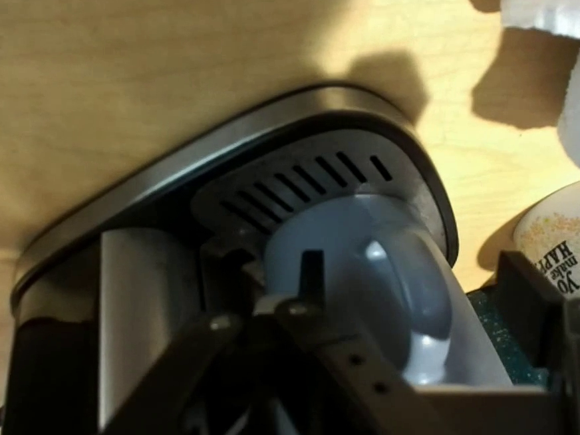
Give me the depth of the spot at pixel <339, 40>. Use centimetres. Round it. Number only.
17
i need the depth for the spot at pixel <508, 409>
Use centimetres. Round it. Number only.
9
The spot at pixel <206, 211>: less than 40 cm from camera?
yes
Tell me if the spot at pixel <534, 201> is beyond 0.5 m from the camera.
no
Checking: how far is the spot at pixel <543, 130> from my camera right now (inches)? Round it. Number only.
9
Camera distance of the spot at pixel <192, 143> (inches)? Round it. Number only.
8
